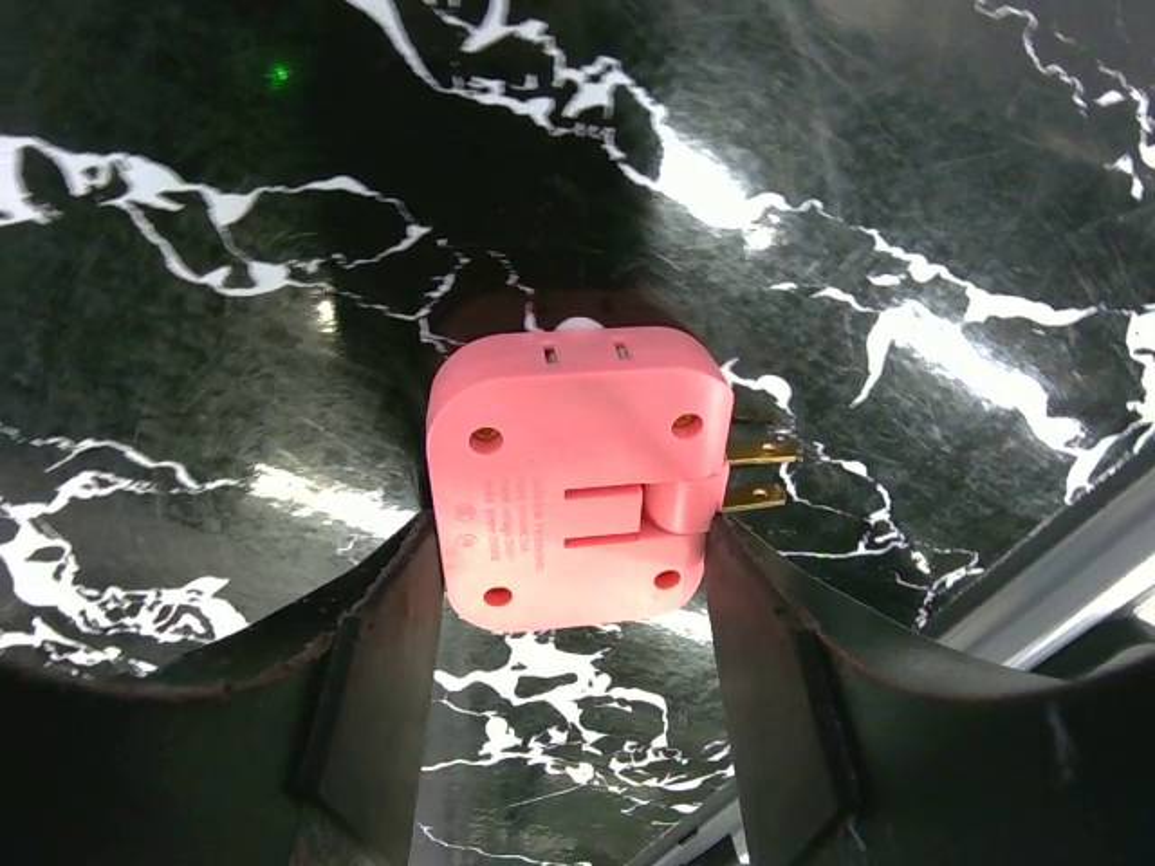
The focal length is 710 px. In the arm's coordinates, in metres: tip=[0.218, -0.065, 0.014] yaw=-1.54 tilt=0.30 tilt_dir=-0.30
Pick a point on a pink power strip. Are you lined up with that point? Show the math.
Pink power strip: pixel (580, 469)
Spot straight below the gripper: (576, 532)
Gap right in the picture ≈ 0.000 m
Gap up in the picture ≈ 0.024 m
Picture right, in the arm's axes = (cos(yaw), sin(yaw)) = (cos(-1.54), sin(-1.54)) = (0.031, -1.000)
Picture up, in the arm's axes = (-sin(yaw), cos(yaw)) = (1.000, 0.031)
Move = gap right × picture right + gap up × picture up = 0.000 × (0.031, -1.000) + 0.024 × (1.000, 0.031) = (0.024, 0.001) m
Goal = tip + move = (0.218, -0.065) + (0.024, 0.001) = (0.242, -0.064) m
Length of the move = √(0.024² + 0.001²) = 0.024 m
Lined up (within 0.02 m)? 0.024 ≥ 0.02, so no
